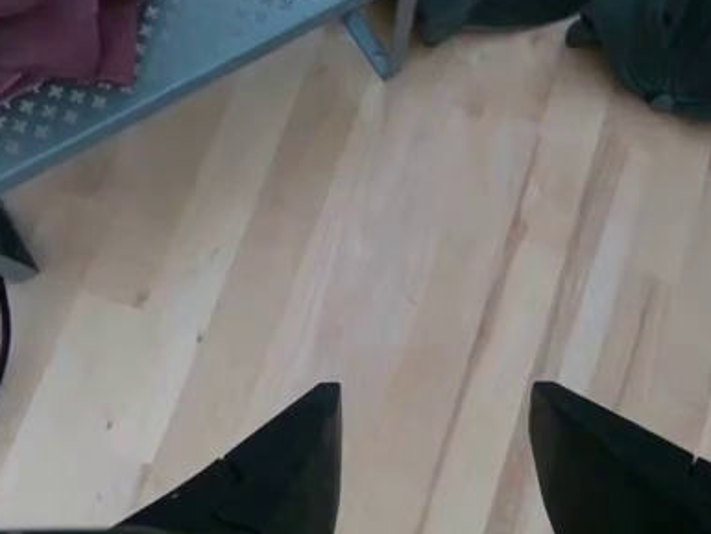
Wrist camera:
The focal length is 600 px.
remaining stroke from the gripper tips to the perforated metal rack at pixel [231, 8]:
10.4 in
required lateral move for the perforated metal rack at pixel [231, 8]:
left
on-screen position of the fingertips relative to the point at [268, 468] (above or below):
above
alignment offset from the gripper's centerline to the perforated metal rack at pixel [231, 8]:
left by 3.6 in; up by 3.7 in
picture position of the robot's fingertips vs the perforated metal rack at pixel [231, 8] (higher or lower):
lower
